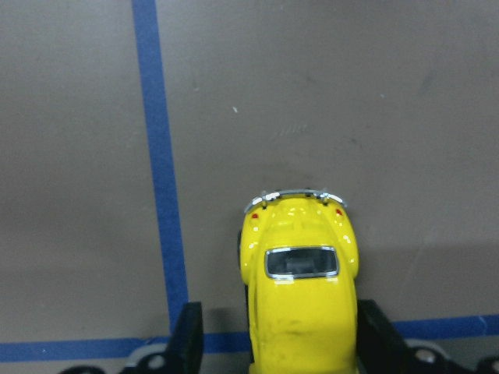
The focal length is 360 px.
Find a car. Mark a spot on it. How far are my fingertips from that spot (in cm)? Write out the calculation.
Where the fingertips would meet: pixel (278, 320), depth ≈ 16.0 cm
Car: pixel (299, 252), depth ≈ 12.8 cm
Ahead = object depth - fingertip depth = 12.8 - 16.0 = -3.2 cm
Right of the fingertips ≈ 0.5 cm
Down from the fingertips ≈ -3.6 cm
Distance = √(ahead² + right² + down²) = √((-3.2)² + 0.5² + (-3.6)²) = 4.8 cm
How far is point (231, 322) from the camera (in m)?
0.165
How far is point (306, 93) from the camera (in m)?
0.152
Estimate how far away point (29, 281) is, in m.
0.168
